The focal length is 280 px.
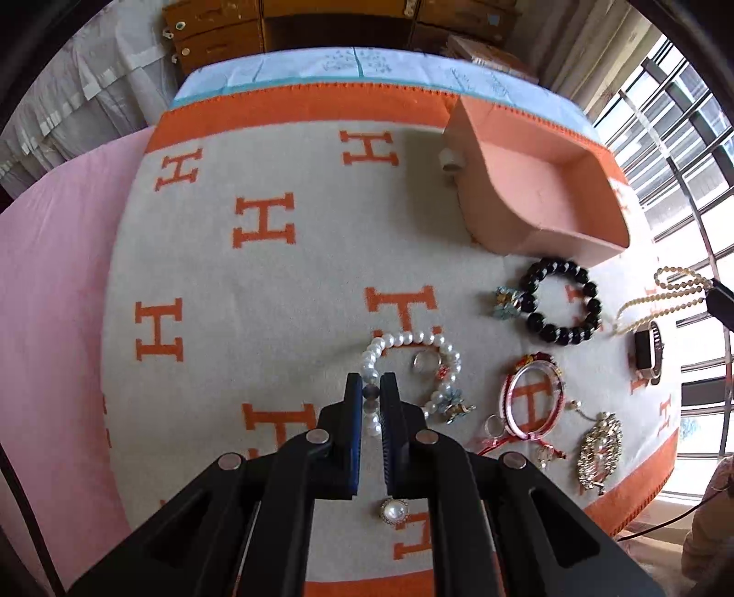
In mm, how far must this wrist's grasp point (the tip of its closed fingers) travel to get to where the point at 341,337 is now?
48

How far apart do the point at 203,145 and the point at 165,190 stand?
5.6 centimetres

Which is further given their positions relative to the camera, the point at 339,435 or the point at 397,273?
the point at 397,273

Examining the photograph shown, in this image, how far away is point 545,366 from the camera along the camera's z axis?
17.8 cm

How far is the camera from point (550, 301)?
0.638 feet

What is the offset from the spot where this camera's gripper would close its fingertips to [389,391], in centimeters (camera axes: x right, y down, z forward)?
(1.0, -0.4, -2.6)

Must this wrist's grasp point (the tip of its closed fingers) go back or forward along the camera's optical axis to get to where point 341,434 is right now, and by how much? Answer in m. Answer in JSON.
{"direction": "back", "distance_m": 0.048}

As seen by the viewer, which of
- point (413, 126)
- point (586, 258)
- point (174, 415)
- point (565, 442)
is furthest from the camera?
point (413, 126)

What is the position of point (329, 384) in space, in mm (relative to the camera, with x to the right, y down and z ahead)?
(-21, 44, 165)

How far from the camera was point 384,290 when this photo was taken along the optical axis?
182 mm

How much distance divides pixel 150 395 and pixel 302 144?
0.749 feet

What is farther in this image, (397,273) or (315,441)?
(397,273)

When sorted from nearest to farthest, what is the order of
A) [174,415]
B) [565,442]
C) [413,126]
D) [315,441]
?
[315,441]
[174,415]
[565,442]
[413,126]

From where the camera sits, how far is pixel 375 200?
19.7 cm

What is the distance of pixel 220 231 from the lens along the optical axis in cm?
18.0

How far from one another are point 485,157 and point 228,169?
0.649 feet

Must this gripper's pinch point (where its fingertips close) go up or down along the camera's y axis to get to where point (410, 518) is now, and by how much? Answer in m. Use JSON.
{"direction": "down", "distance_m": 0.102}

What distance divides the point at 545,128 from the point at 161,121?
1.347 ft

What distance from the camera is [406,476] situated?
2.64 inches

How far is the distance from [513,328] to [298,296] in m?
0.15

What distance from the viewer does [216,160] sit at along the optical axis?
19.4 centimetres

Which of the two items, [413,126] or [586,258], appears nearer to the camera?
[586,258]

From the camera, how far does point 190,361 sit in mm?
158

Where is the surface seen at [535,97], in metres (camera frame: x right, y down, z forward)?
(0.267, -0.337, 0.284)

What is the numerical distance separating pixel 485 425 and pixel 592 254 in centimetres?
17.0

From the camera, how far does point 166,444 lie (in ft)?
0.47

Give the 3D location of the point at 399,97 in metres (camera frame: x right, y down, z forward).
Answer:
(0.036, -0.226, 0.234)
